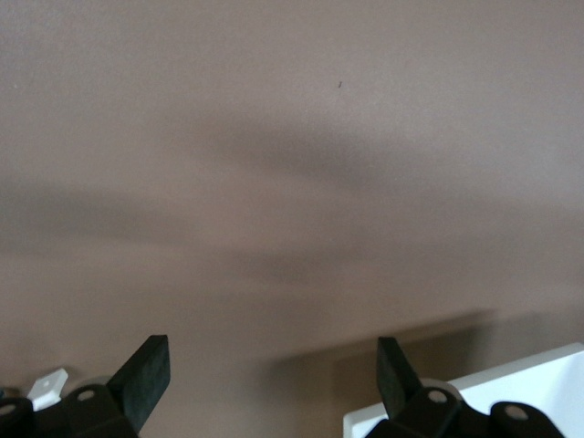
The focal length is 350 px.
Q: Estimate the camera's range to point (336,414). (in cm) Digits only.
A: 38.5
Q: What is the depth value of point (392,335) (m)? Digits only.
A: 0.364
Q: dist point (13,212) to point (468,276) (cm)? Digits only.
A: 39.2
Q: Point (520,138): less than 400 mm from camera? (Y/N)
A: Y.
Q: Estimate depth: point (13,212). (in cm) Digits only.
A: 22.7
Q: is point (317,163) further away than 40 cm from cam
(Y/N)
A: N.
